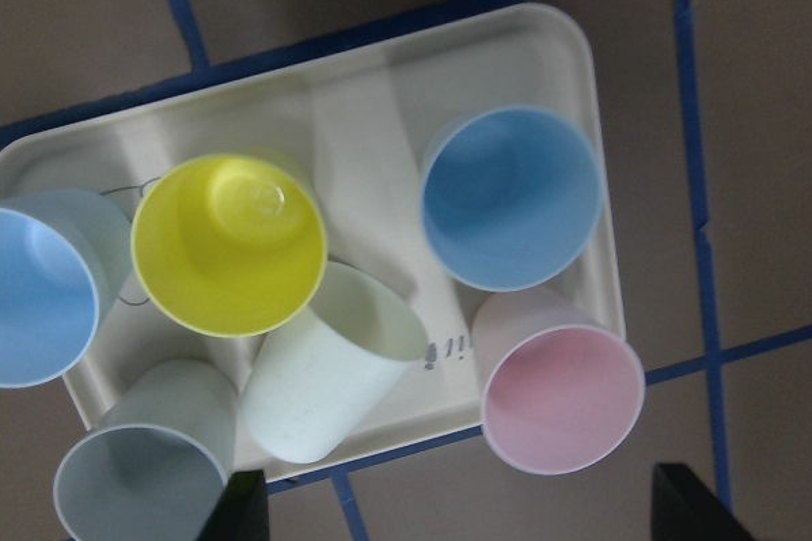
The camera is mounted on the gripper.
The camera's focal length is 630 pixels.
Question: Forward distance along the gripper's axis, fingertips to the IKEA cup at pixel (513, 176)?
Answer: 0.175 metres.

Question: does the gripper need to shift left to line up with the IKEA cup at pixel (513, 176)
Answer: No.

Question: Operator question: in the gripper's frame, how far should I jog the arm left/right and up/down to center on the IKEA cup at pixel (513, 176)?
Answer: Right 0.041 metres / up 0.078 metres.

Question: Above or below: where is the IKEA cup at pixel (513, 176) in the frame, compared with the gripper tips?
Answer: Above.

